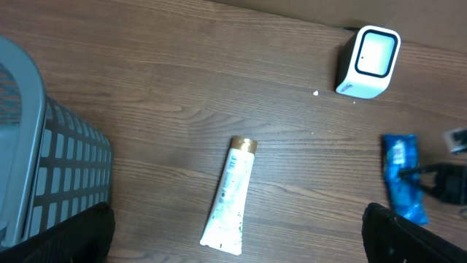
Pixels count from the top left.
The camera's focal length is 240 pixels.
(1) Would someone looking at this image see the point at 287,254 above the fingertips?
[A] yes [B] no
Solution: B
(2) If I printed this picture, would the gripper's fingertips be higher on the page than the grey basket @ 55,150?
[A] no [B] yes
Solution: A
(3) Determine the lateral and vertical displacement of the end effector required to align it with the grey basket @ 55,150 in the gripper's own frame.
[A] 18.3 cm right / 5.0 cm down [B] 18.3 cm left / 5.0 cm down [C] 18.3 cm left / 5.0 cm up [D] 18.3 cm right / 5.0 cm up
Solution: B
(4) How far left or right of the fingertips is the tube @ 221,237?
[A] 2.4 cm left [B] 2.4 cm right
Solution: A
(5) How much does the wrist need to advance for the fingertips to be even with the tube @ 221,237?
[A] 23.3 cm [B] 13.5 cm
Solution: A
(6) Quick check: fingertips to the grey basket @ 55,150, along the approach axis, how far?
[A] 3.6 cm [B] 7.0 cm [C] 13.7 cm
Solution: C
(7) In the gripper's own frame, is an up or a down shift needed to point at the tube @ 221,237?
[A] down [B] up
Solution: A
